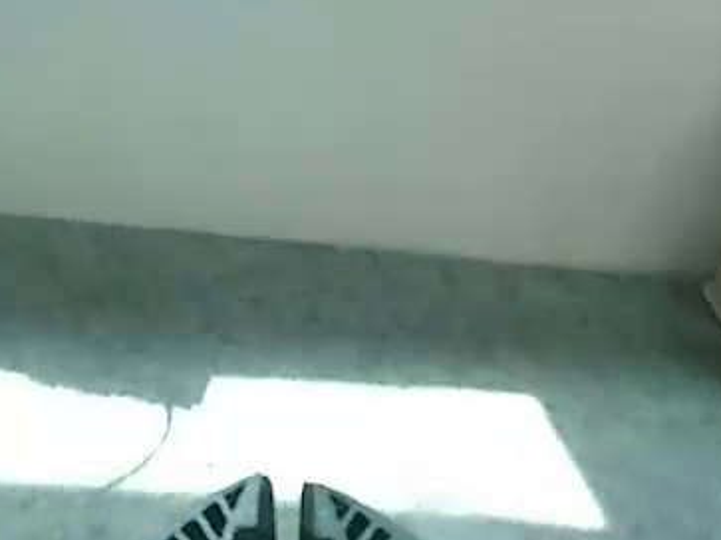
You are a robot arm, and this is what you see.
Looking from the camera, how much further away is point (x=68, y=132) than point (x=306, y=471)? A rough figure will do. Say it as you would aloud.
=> Eighty-three millimetres.
